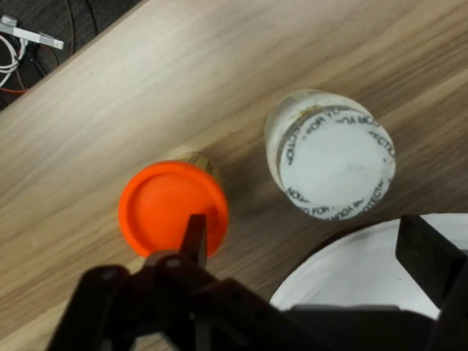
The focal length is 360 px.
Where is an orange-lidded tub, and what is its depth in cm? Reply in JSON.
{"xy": [162, 200], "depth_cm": 16.5}
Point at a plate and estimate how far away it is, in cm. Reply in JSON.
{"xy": [351, 277], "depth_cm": 22.4}
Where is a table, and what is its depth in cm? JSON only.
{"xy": [157, 96], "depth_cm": 20.3}
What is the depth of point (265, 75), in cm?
19.7
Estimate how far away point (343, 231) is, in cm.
21.9
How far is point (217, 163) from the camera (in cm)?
21.2
